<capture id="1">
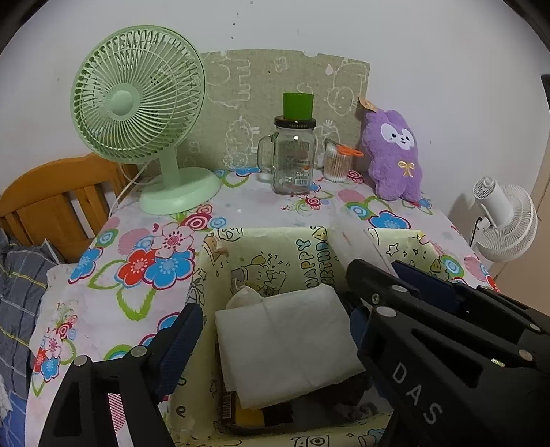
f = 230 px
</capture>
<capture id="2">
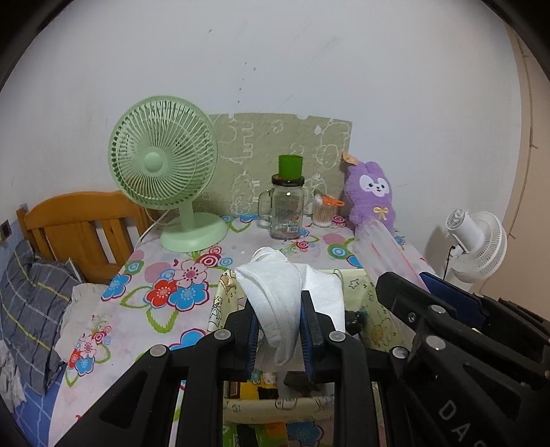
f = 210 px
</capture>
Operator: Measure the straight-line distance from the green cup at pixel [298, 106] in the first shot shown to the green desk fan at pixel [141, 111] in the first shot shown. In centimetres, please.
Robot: 23.9 cm
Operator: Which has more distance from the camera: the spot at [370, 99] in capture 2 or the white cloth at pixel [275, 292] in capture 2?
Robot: the spot at [370, 99] in capture 2
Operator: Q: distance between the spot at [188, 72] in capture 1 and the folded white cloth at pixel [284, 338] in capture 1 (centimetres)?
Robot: 31.1 cm
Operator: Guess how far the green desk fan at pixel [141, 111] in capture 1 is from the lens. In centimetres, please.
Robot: 23.0 cm
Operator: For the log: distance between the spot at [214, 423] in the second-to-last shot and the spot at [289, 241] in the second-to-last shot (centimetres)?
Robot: 14.2 cm
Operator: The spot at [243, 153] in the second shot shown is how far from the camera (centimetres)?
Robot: 51.9 cm
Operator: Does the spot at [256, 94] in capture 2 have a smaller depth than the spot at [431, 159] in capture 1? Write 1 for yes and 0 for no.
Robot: 1
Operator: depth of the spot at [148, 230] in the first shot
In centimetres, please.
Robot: 33.2 cm
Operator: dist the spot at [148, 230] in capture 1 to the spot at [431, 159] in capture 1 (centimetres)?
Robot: 72.7 cm
